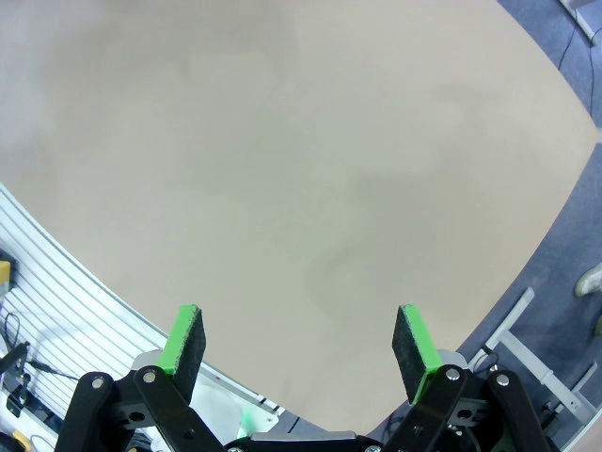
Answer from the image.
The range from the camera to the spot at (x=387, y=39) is 33 cm.
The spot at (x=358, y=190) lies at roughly 37 cm from the camera.
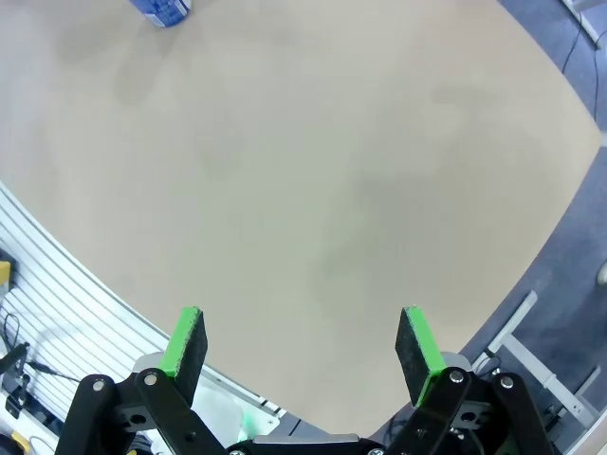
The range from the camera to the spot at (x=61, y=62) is 33 cm.
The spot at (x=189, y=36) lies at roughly 33 cm from the camera.
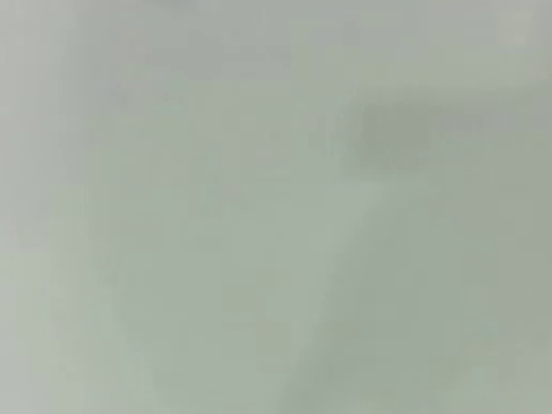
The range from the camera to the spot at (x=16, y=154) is 34 cm.
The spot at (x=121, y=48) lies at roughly 33 cm from the camera.
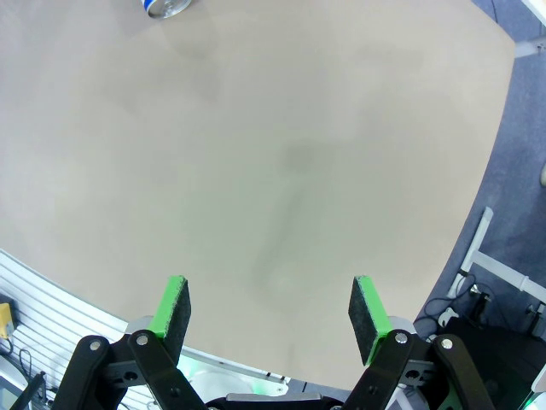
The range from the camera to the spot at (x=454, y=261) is 132 cm.
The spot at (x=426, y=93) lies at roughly 33 cm from the camera.
